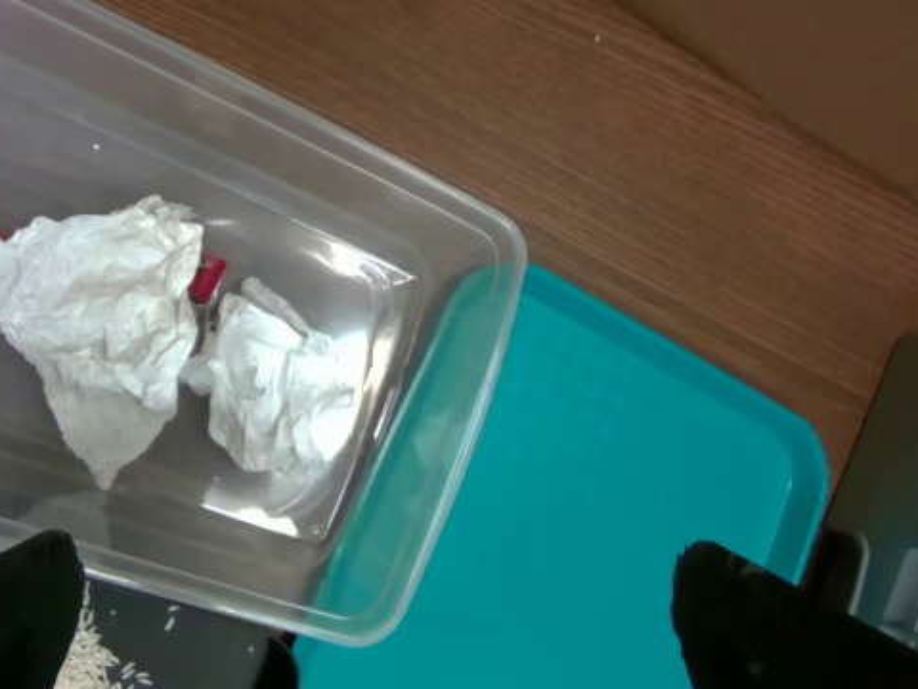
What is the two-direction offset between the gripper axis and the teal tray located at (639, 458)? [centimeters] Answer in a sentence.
In gripper coordinates, pointing the fingers straight at the teal tray located at (639, 458) calls for a shift of 16.8 centimeters right and 16.9 centimeters down.

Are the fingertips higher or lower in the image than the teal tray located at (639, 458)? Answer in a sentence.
The fingertips are lower in the image.

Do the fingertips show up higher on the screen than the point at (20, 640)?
Yes.

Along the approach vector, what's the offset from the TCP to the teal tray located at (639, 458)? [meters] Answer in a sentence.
The approach depth from the fingertips to the teal tray located at (639, 458) is about 0.257 meters.

